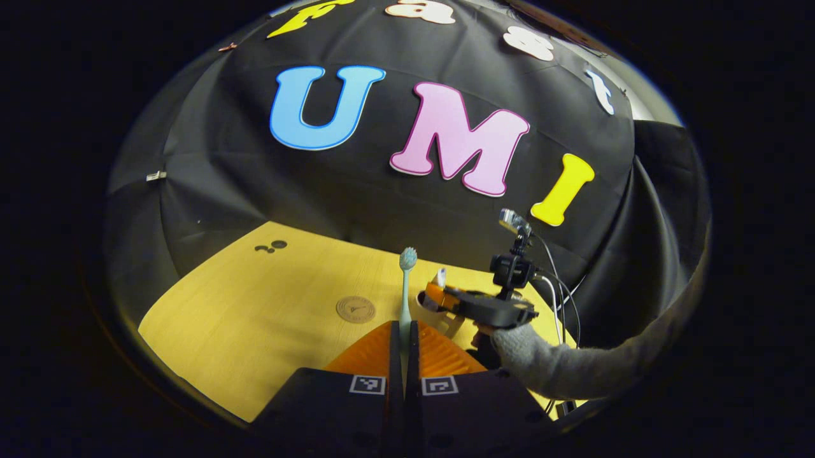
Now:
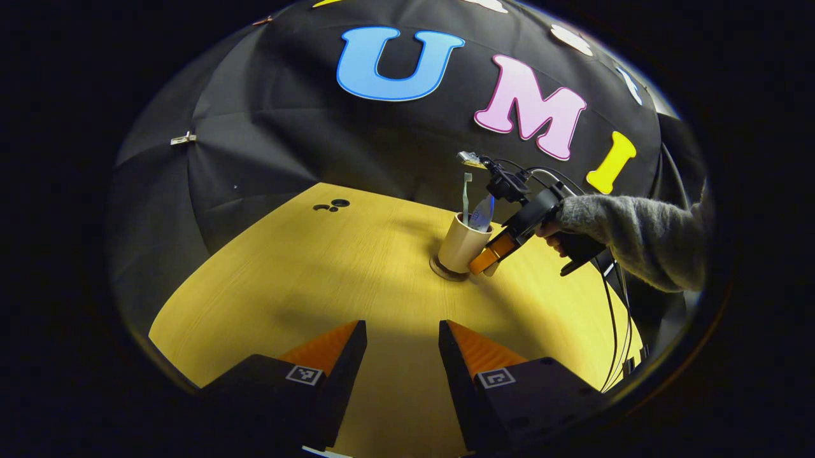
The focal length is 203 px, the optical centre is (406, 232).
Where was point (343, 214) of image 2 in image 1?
[279, 256]
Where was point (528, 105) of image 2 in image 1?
[451, 140]
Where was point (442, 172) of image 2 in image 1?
[370, 215]
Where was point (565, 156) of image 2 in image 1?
[499, 192]
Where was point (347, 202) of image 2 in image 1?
[285, 244]
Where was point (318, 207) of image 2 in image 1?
[258, 247]
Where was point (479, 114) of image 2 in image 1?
[395, 157]
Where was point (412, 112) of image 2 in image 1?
[333, 159]
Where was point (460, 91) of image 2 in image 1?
[377, 132]
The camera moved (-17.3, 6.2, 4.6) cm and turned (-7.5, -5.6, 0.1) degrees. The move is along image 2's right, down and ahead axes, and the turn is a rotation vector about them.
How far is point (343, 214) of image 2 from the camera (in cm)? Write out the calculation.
Match in image 1: (279, 256)
Lens distortion: too large to triangulate
Depth by eye ≈ 51.9 cm
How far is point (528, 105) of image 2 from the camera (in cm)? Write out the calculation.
Match in image 1: (451, 140)
Lens distortion: too large to triangulate
Depth by eye ≈ 38.8 cm
